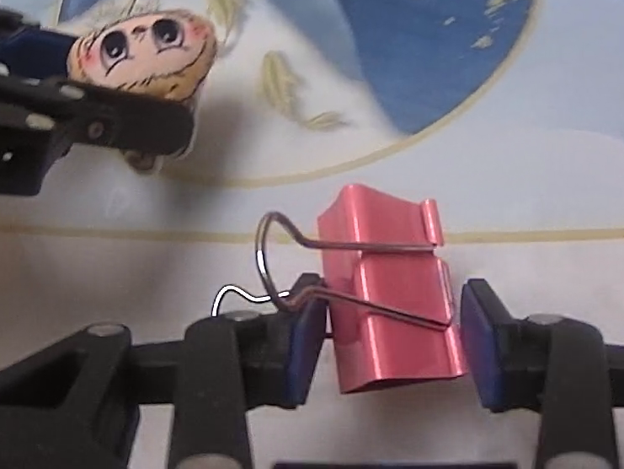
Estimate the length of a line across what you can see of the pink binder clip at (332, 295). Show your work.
True size ≈ 4.3 cm
Edge pixels: (321, 215), (346, 392)
Size in pixels = √((346 - 321)² + (392 - 215)²) = 179 px
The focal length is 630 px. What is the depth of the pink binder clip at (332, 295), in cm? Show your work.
Depth = focal length · true size / size in pixels = 630 · 4.3 / 179 = 15.1 cm
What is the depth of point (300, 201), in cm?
23.3
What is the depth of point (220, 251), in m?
0.224
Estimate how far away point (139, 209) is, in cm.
23.5
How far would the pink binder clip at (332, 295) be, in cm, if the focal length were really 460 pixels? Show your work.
Depth = focal length · true size / size in pixels = 460 · 4.3 / 179 = 11.1 cm
